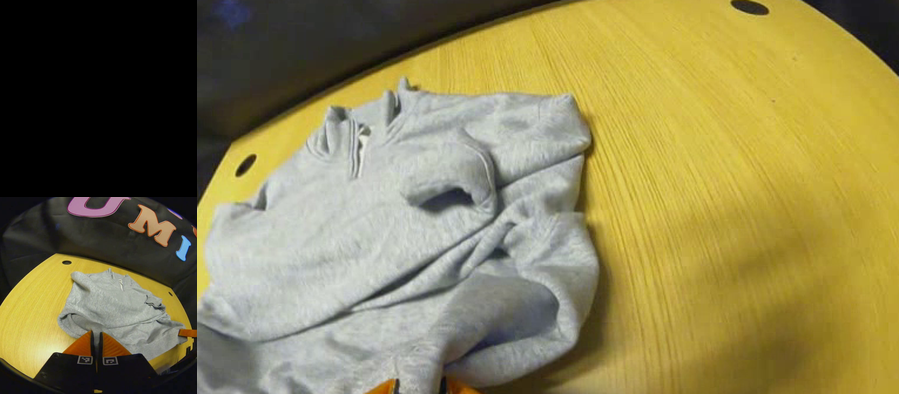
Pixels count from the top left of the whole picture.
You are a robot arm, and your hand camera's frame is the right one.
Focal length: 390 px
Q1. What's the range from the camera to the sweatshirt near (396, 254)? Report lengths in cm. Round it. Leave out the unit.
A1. 24

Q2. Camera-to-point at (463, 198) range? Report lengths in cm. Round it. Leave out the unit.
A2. 25

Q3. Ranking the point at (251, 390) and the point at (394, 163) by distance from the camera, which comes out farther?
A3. point at (394, 163)

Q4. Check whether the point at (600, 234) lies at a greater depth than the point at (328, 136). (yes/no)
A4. no

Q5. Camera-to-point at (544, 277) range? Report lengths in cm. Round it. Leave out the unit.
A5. 19

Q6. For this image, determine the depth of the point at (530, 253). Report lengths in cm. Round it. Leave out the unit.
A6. 24

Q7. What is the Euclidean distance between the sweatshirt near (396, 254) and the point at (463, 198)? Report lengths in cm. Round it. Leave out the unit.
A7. 7

